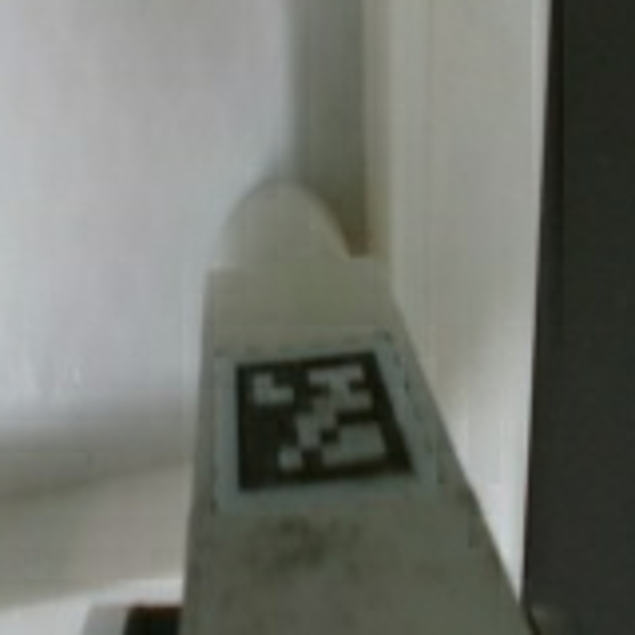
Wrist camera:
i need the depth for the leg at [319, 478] 2.8 in.
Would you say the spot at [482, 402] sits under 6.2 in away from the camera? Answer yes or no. Yes.
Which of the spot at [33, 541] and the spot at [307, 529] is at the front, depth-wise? The spot at [307, 529].
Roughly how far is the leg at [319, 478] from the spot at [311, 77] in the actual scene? 2.6 in.
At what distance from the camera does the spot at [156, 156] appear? 4.9 in.
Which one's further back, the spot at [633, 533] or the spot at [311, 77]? The spot at [633, 533].
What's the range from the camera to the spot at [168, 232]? 5.1 in.
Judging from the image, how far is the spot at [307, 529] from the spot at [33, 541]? 3.3 in.
